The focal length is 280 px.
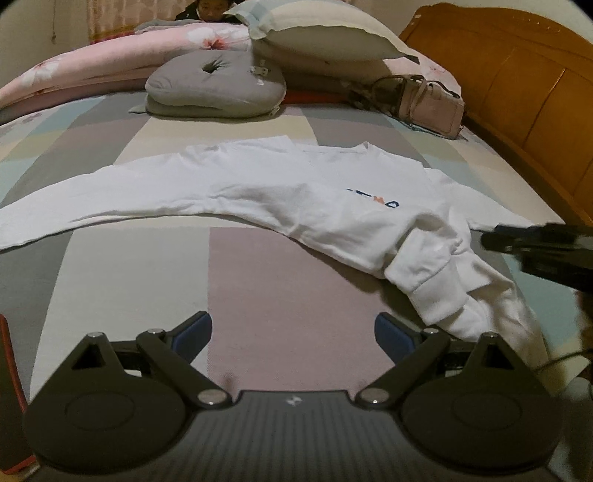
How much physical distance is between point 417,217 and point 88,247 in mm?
339

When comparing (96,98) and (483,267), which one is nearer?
(483,267)

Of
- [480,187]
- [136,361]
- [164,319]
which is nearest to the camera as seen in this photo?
[136,361]

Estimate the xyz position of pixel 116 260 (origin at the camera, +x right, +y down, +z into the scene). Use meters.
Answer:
(-0.176, 0.011, 0.234)

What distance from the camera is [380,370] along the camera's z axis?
200mm

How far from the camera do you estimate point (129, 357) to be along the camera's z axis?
83mm

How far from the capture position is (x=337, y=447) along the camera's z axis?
0.148 feet

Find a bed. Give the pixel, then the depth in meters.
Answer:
(111, 289), 0.211 meters

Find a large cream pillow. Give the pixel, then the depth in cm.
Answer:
[326,37], 50.4 cm

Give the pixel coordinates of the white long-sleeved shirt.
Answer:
(259,193)

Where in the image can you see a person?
(208, 7)

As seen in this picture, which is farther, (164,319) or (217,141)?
(217,141)

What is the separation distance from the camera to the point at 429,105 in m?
0.650

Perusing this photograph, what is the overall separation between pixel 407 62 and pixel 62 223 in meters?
1.003

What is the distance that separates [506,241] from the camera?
195 millimetres

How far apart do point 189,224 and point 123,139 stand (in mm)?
293

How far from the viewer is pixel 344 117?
0.604 metres

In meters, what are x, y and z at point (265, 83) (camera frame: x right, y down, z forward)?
(-0.060, -0.361, 0.523)

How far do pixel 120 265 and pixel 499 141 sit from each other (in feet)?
3.658

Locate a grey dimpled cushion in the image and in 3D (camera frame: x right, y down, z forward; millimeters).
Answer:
(215, 85), at (-157, -326, 466)

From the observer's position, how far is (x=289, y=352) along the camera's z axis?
0.666ft

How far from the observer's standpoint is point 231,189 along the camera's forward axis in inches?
12.89

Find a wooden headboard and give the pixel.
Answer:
(519, 96)
